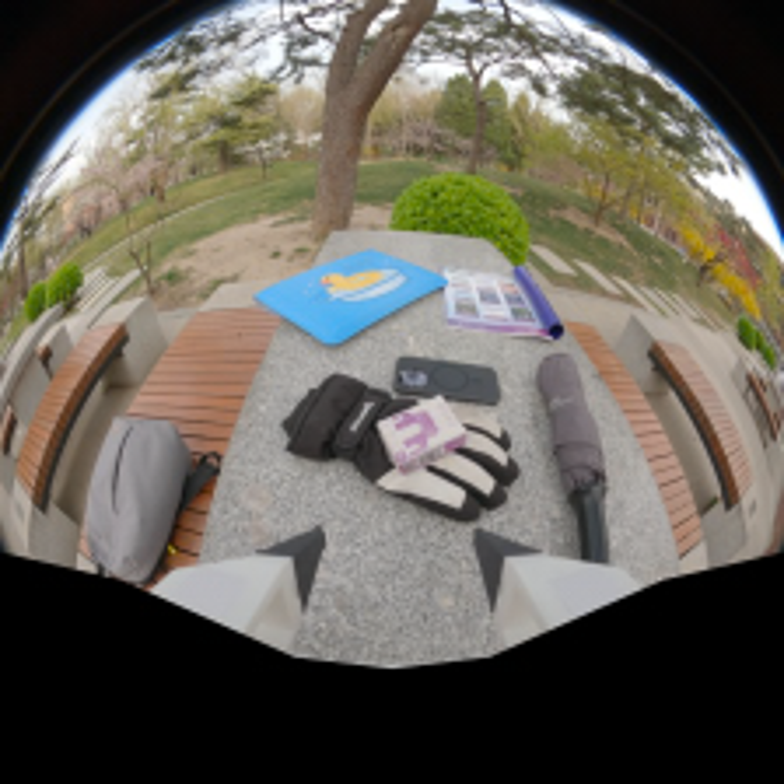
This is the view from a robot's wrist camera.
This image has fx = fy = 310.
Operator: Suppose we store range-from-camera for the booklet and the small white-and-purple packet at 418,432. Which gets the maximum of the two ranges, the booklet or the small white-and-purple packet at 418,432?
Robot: the booklet
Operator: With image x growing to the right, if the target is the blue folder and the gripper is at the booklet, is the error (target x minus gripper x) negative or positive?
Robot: negative
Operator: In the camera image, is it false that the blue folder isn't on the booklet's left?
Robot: yes
